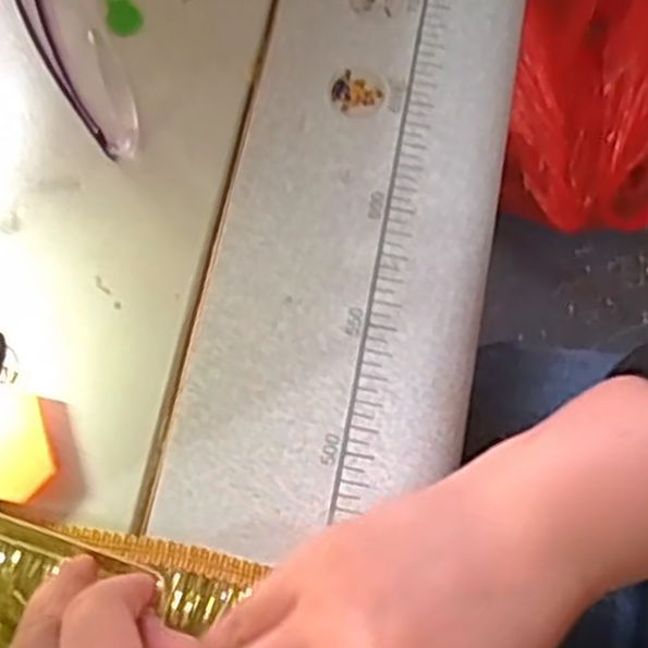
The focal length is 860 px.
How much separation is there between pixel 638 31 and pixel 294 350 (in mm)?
670

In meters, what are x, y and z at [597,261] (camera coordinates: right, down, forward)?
(0.350, -0.080, 1.103)

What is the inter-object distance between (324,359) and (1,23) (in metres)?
0.21

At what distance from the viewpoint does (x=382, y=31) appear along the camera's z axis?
1.246 ft

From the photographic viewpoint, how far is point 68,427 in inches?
13.05

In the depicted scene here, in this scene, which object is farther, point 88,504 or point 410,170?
point 410,170

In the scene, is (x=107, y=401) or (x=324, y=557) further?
(x=107, y=401)

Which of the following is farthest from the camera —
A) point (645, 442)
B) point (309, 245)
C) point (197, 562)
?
point (309, 245)

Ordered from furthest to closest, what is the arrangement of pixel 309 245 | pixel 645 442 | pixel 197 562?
pixel 309 245, pixel 197 562, pixel 645 442

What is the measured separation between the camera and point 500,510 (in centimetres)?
27.6

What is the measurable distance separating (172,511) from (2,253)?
0.13 meters

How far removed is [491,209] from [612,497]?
0.14 m

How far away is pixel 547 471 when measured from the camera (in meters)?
0.28

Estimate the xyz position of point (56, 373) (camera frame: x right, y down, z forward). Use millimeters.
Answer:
(-104, 19, 337)

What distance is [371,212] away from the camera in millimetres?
356

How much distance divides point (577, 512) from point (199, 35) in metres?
0.25

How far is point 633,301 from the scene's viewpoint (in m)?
1.06

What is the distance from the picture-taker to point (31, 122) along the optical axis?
1.190 feet

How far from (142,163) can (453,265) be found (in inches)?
5.41

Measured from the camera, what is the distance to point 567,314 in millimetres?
1059

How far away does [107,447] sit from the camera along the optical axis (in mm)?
331

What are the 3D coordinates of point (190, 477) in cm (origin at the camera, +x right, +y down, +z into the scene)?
(-5.0, 5.7, 32.6)

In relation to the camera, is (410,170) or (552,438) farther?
(410,170)
